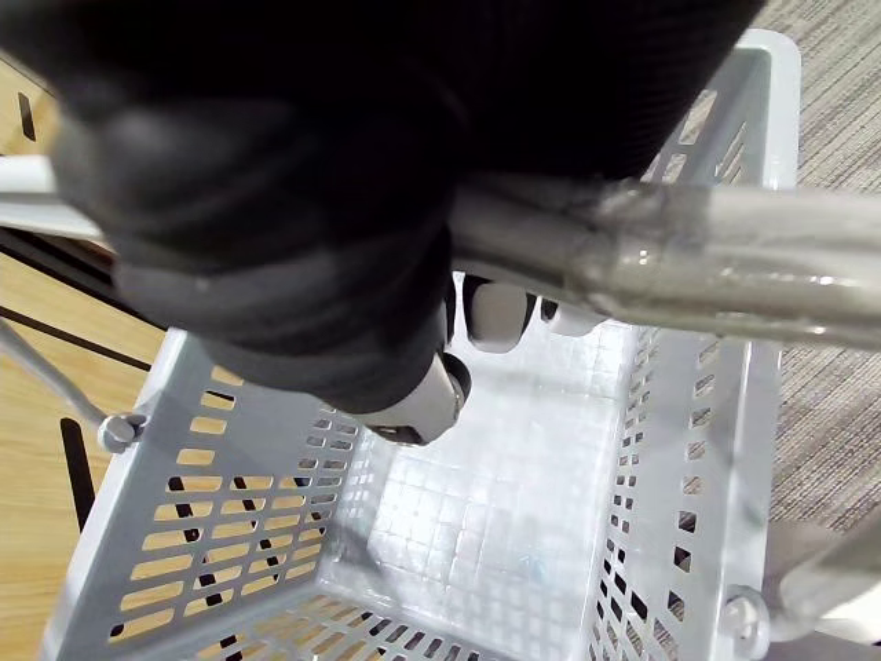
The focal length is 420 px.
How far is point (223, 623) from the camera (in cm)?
26.0
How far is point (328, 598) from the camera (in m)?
0.331
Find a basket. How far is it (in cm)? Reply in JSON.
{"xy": [585, 519], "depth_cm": 31.8}
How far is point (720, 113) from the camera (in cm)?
18.7
